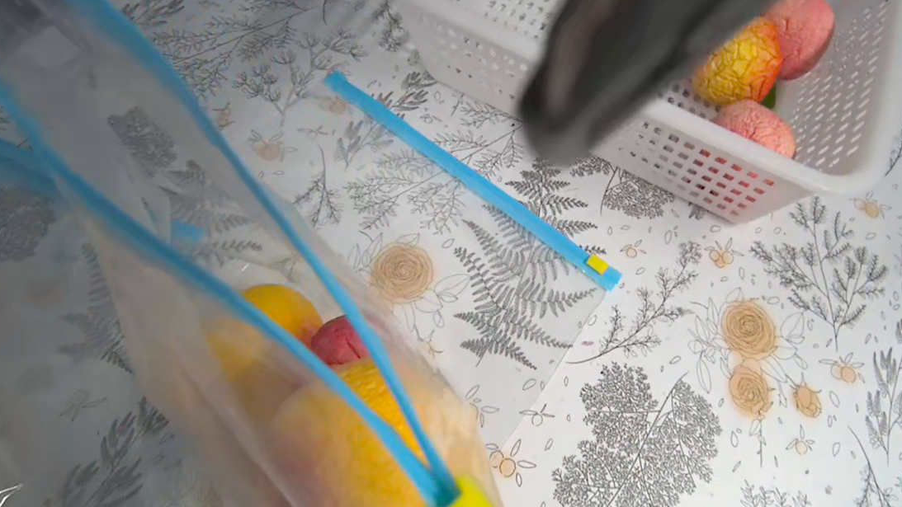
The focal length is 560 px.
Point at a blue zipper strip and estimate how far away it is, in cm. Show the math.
Location: (481, 185)
Edges: (330, 74), (617, 284)
Size in the image = √((617 − 330)² + (284 − 74)²) = 356 px
Actual size ≈ 26.3 cm
Depth = focal length × actual size / size in the image = 560 × 26.3 / 356 = 41.4 cm
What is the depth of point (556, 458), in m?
0.327
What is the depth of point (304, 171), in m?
0.388
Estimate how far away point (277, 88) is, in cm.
41.6
